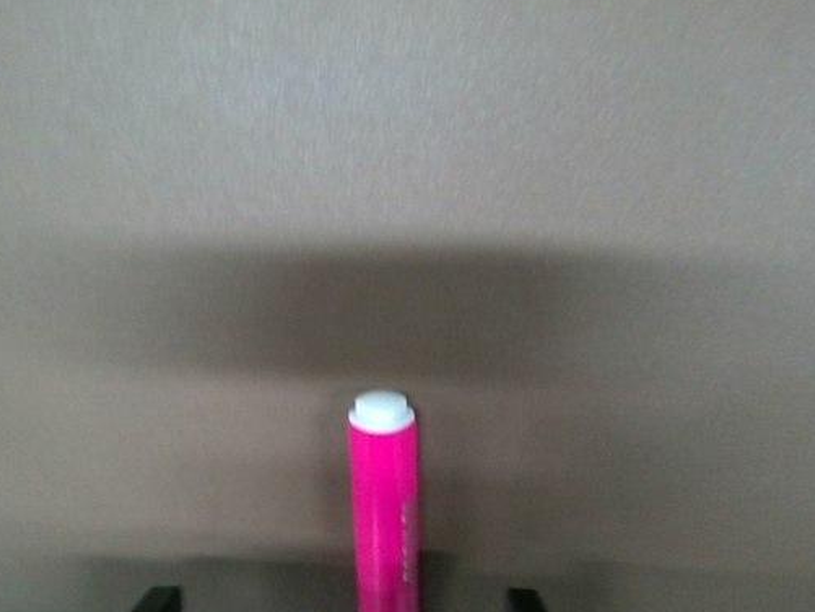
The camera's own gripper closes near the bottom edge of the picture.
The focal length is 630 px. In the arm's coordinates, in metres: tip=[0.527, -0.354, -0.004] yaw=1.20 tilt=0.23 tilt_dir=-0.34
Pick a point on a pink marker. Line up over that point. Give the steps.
Pink marker: at (387, 581)
Spot straight below the gripper: (345, 603)
Gap right in the picture ≈ 0.011 m
Gap up in the picture ≈ 0.013 m
Picture right, in the arm's axes = (cos(yaw), sin(yaw)) = (cos(1.20), sin(1.20)) = (0.362, 0.932)
Picture up, in the arm's axes = (-sin(yaw), cos(yaw)) = (-0.932, 0.362)
Move = gap right · picture right + gap up · picture up = 0.011 · (0.362, 0.932) + 0.013 · (-0.932, 0.362) = (-0.008, 0.015) m
Goal = tip + move = (0.527, -0.354) + (-0.008, 0.015) = (0.519, -0.339) m
Distance to move = √((-0.008)² + 0.015²) = 0.017 m
Already lined up (within 0.02 m)? 0.017 < 0.02, so yes
